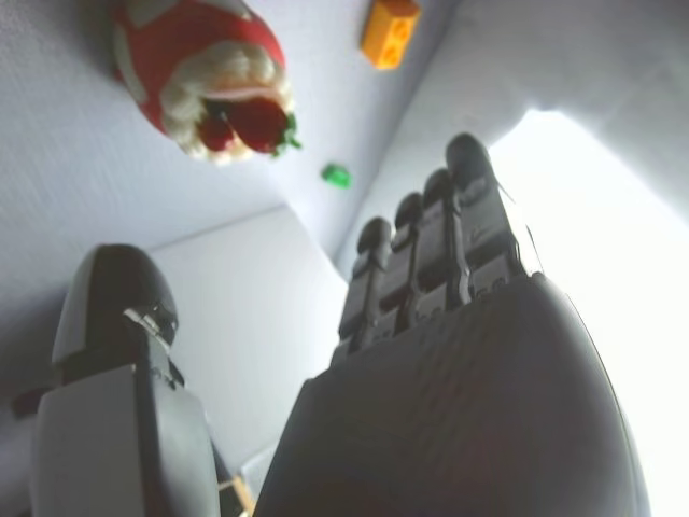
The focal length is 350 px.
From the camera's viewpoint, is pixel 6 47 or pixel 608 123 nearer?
pixel 6 47

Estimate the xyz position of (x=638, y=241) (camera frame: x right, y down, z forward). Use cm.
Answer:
(15.8, -1.9, 20.6)

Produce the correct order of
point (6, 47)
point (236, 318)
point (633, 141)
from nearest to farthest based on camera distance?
point (6, 47)
point (633, 141)
point (236, 318)

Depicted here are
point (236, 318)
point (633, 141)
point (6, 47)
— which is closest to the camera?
point (6, 47)

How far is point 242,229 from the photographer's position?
0.31 m

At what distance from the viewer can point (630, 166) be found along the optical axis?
0.20 m

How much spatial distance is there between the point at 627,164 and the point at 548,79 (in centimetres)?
7.0

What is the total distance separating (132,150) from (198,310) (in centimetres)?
11.3

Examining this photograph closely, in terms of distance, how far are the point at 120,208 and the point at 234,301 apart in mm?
95

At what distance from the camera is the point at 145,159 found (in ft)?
0.68

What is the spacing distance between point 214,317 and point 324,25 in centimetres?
20.3

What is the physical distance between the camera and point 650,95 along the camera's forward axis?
7.00 inches

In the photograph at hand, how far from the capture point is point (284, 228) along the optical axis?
0.32 m

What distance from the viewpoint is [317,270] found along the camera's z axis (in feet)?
1.00

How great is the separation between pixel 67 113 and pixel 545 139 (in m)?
0.26

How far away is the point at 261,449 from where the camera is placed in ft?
0.73

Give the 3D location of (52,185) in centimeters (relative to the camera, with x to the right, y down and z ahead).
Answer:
(-16.7, -4.7, 18.4)

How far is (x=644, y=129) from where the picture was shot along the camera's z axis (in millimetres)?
184

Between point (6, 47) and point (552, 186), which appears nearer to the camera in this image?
point (6, 47)

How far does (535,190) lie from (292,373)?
0.705 ft

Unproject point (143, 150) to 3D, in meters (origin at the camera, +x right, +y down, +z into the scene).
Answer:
(-0.128, -0.071, 0.201)

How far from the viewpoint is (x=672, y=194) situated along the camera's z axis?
0.601ft

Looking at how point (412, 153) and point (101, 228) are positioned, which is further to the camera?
point (412, 153)
